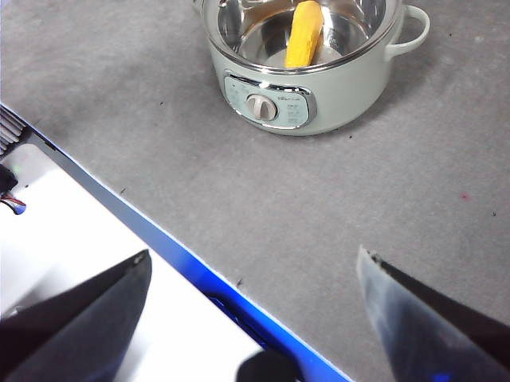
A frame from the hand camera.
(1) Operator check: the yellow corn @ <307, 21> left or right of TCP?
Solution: right
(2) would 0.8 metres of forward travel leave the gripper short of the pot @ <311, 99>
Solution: no
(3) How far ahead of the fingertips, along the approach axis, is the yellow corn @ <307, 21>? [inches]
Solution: ~16.8 inches
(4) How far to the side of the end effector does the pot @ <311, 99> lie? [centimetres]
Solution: 5.7 centimetres right
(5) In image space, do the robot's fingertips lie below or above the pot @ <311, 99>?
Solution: below
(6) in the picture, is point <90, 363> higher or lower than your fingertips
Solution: lower
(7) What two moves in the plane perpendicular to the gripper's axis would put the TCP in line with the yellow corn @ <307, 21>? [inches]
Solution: 2.4 inches right / 4.2 inches up
